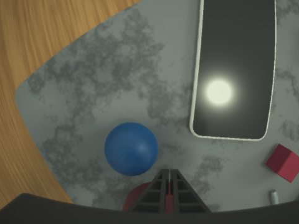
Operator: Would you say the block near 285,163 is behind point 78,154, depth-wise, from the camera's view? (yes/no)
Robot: No.
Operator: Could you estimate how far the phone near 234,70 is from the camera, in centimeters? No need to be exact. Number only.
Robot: 15
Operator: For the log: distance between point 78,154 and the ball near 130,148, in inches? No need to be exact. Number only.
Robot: 3
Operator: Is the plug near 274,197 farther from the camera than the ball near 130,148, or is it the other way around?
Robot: plug
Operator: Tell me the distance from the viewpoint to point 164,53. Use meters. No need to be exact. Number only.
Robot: 0.16
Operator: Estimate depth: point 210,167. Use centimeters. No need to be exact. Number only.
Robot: 17
